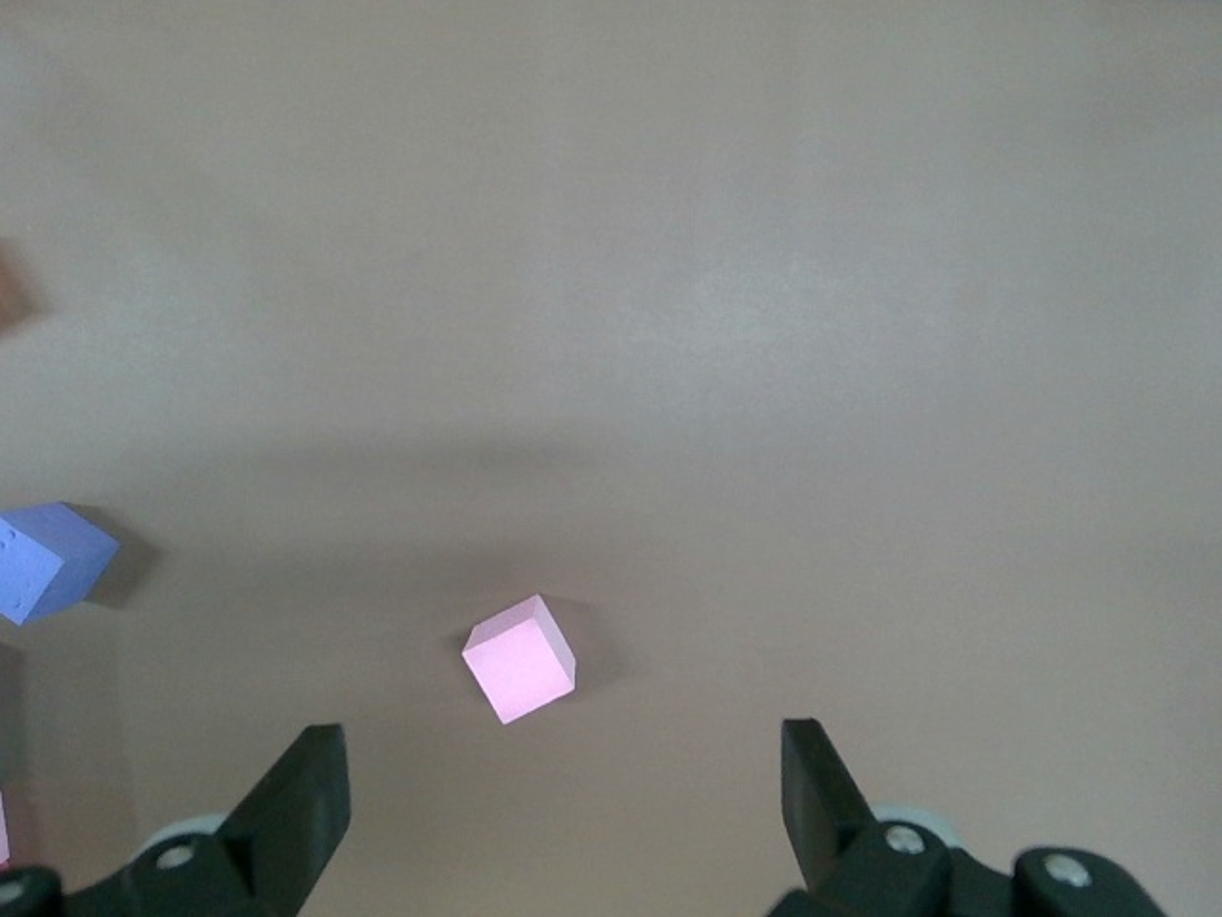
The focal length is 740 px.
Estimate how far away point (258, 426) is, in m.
0.57
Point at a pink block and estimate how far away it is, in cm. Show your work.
Position in the image: (520, 658)
Edge pixels: (479, 682), (561, 638)
Size in the image = sqrt((561 - 479)**2 + (682 - 638)**2) = 93 px
Physical size ~ 6.7 cm
Distance = focal length * physical size / size in the image = 740 * 6.7 / 93 = 53.3 cm
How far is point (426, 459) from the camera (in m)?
0.58
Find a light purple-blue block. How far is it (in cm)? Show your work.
Position in the image: (52, 553)
Edge pixels: (59, 505), (59, 610)
Size in the image = 610 - 505 = 105 px
Physical size ~ 8.0 cm
Distance = focal length * physical size / size in the image = 740 * 8.0 / 105 = 56.4 cm
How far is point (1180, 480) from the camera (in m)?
0.58
